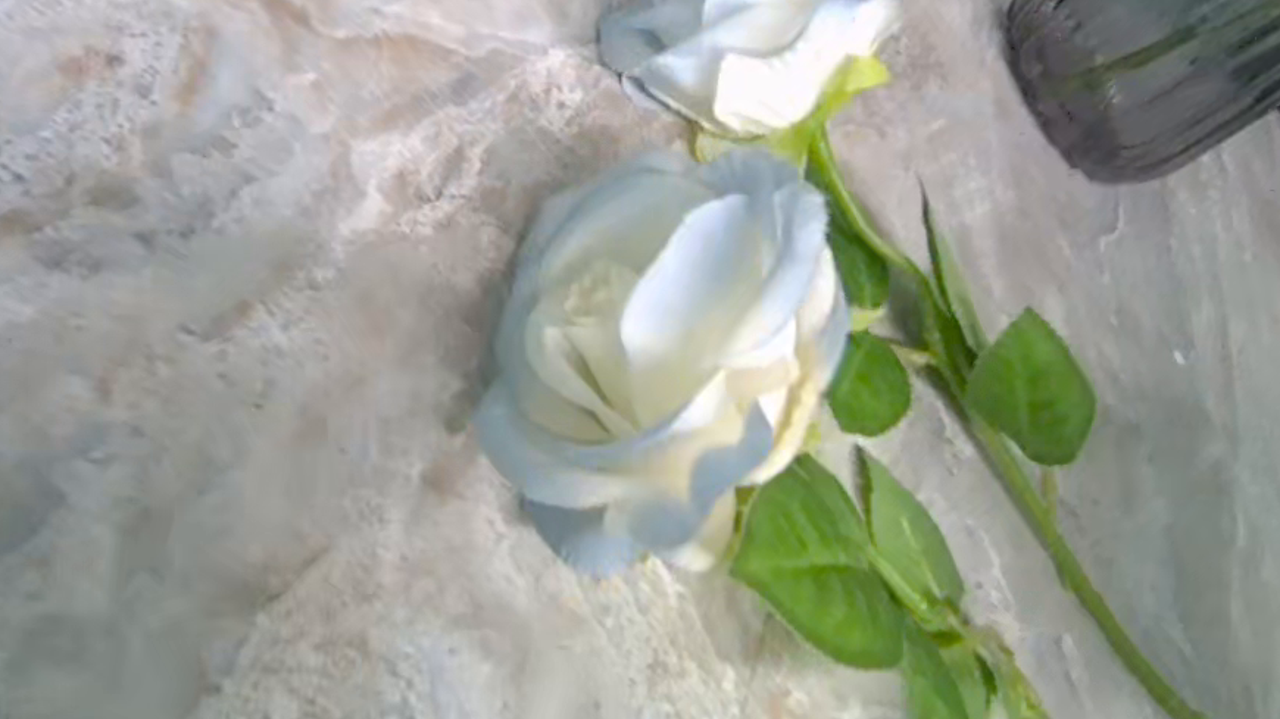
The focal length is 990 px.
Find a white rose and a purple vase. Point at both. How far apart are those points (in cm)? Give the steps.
White rose: at (677, 309), depth ≈ 18.2 cm
Purple vase: at (1196, 15), depth ≈ 40.5 cm
Gap in the image plane ≈ 25.8 cm
Depth gap = 40.5 − 18.2 = 22.3 cm
Straight-line distance = √(gap in the image plane² + depth gap²) = √(25.8² + 22.3²) = 34.1 cm
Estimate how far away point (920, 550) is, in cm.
27.9
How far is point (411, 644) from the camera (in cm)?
18.3
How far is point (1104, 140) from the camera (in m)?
0.441
